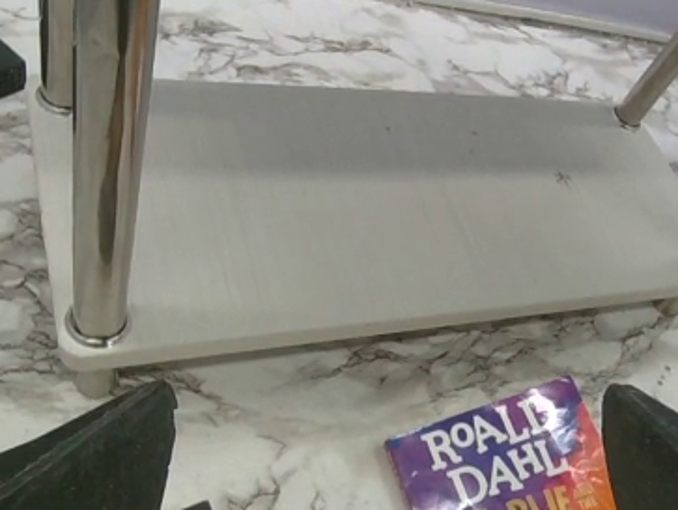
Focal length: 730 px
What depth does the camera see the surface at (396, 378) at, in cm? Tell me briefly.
The depth is 49 cm.

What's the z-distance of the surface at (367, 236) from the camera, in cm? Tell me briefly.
47 cm or so.

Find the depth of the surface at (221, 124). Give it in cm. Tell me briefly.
Approximately 50 cm.

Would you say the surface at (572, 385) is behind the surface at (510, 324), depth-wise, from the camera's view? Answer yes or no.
no

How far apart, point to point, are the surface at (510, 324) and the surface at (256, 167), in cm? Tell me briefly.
22 cm or so.

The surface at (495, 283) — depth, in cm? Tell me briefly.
The depth is 48 cm.

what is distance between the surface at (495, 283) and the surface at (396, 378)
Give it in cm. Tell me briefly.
~9 cm

